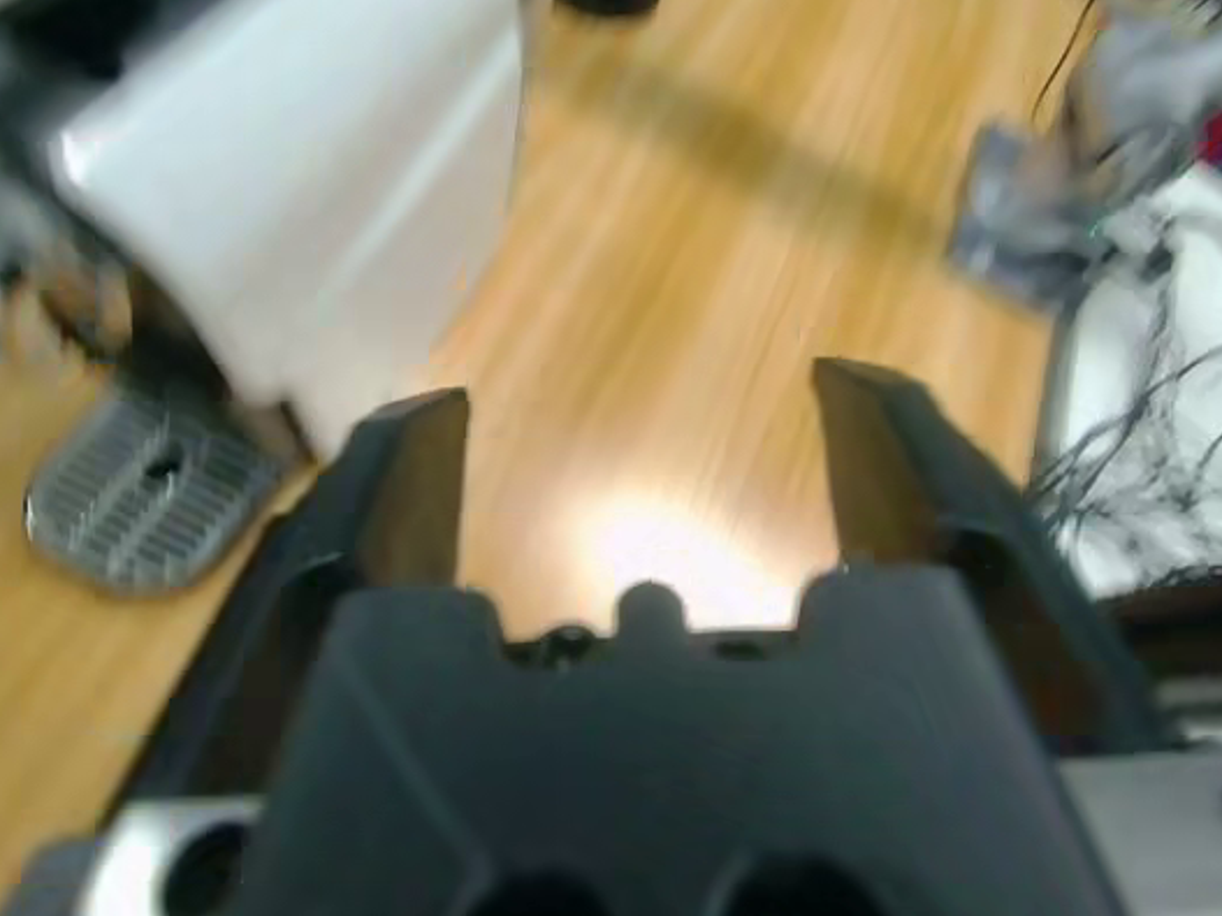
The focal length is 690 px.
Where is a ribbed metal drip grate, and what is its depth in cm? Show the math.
Location: (154, 488)
Edges: (71, 439), (222, 555)
Apparent size = √((222 − 71)² + (555 − 439)²) = 190 px
Physical size ≈ 8.4 cm
Depth = focal length × physical size / apparent size = 690 × 8.4 / 190 = 30.5 cm
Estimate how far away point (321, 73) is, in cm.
20.5
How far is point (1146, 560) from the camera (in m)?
0.466
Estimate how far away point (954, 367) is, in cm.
48.6
